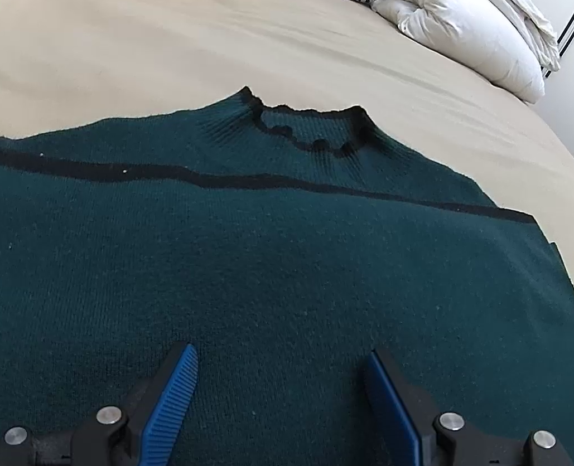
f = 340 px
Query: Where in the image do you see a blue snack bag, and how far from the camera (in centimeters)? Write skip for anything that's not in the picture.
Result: skip
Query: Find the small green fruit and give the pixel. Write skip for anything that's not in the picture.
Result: skip
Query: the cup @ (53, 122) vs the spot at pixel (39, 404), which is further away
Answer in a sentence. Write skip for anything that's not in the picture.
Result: skip
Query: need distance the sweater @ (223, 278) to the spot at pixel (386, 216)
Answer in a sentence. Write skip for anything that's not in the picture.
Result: The Euclidean distance from the sweater @ (223, 278) to the spot at pixel (386, 216) measures 9.6 cm.
